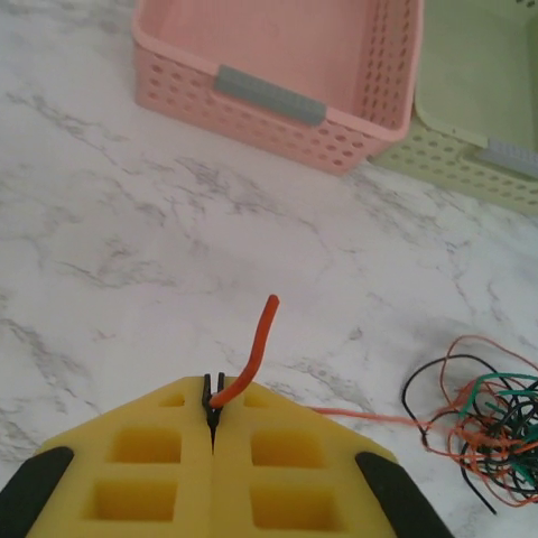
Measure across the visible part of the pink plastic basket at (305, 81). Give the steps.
Physical span: about 21.1 cm
Edges: (137, 86), (413, 86)
Span in the image = 413 - 137 = 276 px
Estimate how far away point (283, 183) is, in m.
0.376
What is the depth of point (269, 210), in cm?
36.6
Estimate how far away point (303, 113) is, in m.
0.303
